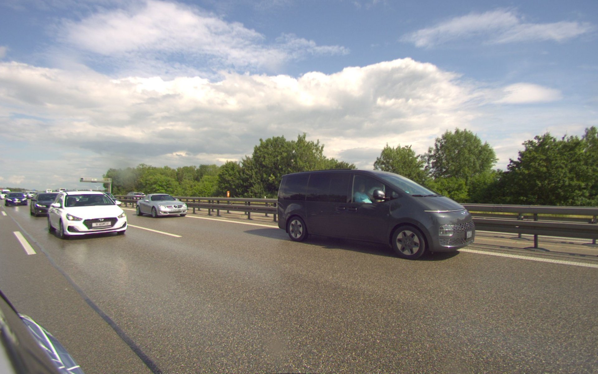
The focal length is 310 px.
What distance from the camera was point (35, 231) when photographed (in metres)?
11.6

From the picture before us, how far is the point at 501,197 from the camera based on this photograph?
1107 inches

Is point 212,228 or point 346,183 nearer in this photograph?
point 346,183

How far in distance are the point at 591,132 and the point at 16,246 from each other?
37640 mm

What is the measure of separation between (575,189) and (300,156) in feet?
128

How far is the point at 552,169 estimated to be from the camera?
25455 millimetres

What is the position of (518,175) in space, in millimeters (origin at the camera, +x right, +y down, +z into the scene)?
(19534, -883, 27095)

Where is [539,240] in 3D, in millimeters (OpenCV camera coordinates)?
(7024, 1521, 8912)

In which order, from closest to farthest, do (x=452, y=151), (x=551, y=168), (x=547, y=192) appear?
(x=551, y=168), (x=547, y=192), (x=452, y=151)

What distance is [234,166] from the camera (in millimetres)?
62970

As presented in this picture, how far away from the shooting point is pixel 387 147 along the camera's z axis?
125 feet

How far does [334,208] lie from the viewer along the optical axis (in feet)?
25.1

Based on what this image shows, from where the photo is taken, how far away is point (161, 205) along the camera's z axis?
17.0 meters

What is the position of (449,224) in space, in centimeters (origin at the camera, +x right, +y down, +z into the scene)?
(340, 82, 683)

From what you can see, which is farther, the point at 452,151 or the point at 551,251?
the point at 452,151

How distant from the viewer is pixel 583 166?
2472 cm

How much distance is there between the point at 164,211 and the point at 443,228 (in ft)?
47.8

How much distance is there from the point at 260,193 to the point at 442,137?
30.1 meters

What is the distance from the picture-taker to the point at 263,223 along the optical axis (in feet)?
44.1

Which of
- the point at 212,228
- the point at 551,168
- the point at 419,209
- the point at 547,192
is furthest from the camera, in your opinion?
the point at 547,192

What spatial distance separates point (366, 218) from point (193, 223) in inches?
356

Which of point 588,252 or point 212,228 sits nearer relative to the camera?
point 588,252

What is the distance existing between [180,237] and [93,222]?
9.69ft
